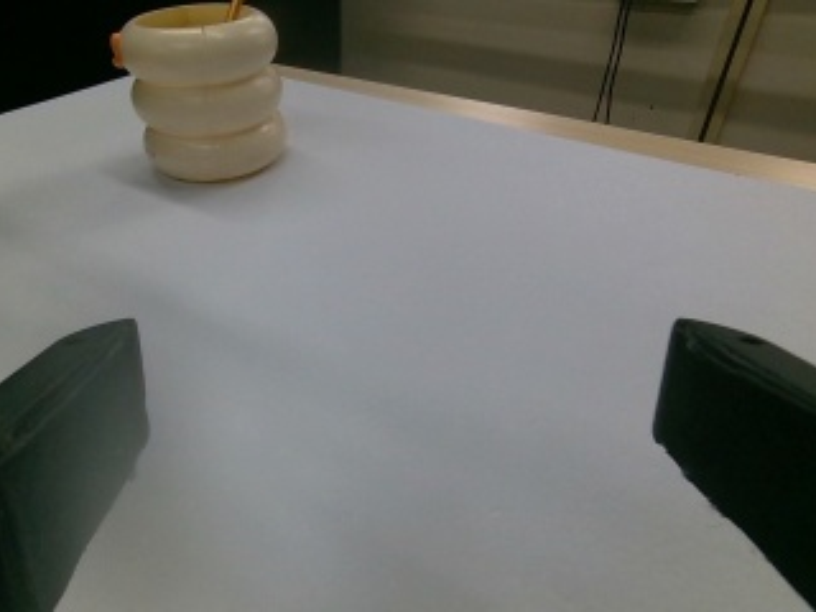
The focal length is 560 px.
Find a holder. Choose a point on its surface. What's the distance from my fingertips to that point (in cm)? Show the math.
Where the fingertips would meet: at (394, 336), depth ≈ 11.2 cm
Holder: at (205, 98), depth ≈ 34.5 cm
Forward = object depth - fingertip depth = 34.5 - 11.2 = 23.3 cm
Right of the fingertips ≈ -10.0 cm
Down from the fingertips ≈ -13.5 cm
Straight-line distance = √(forward² + right² + down²) = √(23.3² + (-10.0)² + (-13.5)²) = 28.7 cm
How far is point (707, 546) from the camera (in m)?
0.165
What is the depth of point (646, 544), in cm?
16.7
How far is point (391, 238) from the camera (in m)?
0.315
